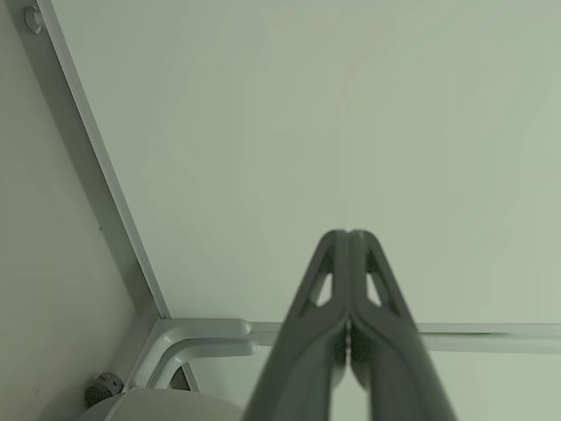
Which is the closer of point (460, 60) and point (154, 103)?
point (460, 60)

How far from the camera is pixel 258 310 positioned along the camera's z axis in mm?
918

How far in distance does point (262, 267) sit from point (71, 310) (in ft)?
1.043

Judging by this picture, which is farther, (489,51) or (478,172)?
(478,172)

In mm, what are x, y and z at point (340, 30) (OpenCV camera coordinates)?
(77, -227, 593)

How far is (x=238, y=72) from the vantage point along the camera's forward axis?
652 millimetres

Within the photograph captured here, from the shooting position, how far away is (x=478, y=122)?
2.047 feet

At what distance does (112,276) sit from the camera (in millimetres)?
928

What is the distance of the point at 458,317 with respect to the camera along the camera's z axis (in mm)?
843

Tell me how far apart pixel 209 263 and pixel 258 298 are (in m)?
0.116

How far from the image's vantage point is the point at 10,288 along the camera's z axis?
2.238ft

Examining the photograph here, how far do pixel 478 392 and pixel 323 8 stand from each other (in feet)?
2.641

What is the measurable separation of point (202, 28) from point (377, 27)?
0.224m

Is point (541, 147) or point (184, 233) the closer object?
point (541, 147)

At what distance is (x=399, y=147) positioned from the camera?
2.196ft

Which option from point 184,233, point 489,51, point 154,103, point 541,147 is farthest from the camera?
point 184,233

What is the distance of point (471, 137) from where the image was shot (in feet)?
2.094

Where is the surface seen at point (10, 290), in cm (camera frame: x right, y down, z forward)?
(-36.7, 10.9, 68.2)

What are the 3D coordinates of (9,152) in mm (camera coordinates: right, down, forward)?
(-369, -80, 687)

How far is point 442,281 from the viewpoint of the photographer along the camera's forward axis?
799 millimetres

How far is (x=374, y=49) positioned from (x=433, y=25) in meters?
0.076

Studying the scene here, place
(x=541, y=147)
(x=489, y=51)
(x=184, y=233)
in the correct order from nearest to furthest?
(x=489, y=51) < (x=541, y=147) < (x=184, y=233)

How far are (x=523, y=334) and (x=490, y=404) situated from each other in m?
0.212
